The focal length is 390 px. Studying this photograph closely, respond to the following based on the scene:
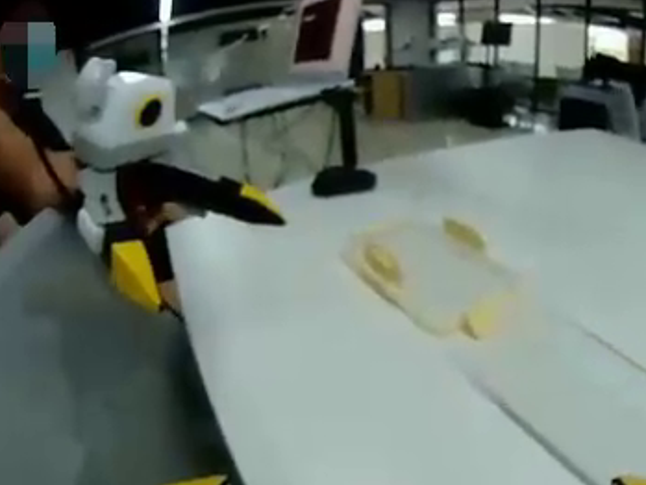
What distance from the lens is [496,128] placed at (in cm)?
396.1

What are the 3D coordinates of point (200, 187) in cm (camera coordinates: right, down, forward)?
(-10.3, -4.7, 31.7)

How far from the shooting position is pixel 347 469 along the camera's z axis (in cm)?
19.6

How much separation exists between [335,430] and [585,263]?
303mm

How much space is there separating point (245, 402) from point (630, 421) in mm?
263

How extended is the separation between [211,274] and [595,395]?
38.7cm

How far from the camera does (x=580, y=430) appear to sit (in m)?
0.179

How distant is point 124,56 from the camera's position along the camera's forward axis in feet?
14.927

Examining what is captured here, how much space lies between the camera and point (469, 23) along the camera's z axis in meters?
4.394

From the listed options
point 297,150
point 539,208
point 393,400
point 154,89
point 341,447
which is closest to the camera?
point 341,447

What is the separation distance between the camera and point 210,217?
0.601 metres

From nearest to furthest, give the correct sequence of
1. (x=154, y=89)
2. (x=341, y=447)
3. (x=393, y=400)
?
(x=341, y=447)
(x=393, y=400)
(x=154, y=89)

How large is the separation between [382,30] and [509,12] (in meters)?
1.703

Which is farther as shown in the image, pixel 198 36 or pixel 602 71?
pixel 198 36

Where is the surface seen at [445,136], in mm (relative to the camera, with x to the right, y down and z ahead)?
(1198, -1120, 3787)

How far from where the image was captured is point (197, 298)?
15.37 inches

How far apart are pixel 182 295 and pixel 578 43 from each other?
5226mm

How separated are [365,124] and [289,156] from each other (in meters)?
3.557

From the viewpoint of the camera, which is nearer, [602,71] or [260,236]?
[260,236]

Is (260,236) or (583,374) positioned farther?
(260,236)

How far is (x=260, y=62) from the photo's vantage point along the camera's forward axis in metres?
4.657

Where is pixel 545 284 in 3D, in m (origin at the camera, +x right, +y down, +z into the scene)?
(0.203, 0.035, 0.318)

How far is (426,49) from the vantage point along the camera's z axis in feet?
15.410
